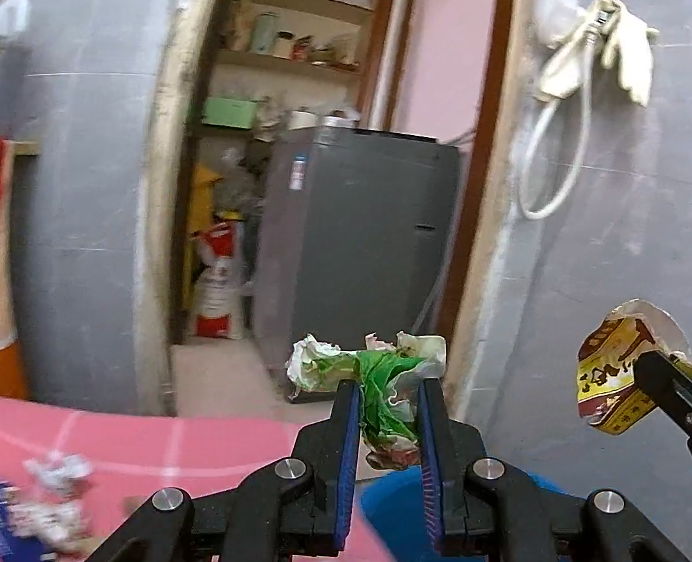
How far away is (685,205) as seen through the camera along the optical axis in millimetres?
517

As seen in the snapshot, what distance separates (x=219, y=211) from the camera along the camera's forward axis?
161.7 cm

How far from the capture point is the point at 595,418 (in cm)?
15.3

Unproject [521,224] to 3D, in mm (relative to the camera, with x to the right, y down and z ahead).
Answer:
(403, -134, 859)

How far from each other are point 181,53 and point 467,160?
94.4 centimetres

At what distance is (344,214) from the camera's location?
1.117m

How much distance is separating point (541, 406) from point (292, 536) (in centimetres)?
93.4

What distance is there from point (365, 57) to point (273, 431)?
1964mm

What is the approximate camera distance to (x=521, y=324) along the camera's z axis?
0.925 m

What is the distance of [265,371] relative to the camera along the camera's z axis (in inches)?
55.87

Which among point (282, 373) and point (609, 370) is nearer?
point (609, 370)

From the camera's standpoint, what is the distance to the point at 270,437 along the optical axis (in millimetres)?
330

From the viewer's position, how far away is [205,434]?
32.4 cm

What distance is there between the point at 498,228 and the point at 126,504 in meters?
0.855

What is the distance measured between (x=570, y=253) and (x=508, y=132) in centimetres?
30.6

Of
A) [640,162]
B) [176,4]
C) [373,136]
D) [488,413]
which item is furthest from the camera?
[373,136]

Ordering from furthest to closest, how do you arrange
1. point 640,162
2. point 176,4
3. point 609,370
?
point 640,162
point 176,4
point 609,370

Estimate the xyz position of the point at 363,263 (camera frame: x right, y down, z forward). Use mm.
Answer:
(51, -52, 1182)

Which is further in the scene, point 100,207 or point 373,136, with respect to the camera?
point 373,136

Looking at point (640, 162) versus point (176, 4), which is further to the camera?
point (640, 162)

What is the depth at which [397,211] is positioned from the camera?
117.9cm

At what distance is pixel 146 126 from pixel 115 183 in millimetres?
106

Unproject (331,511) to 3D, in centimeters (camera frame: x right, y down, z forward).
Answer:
(-0.4, 4.4, 6.7)
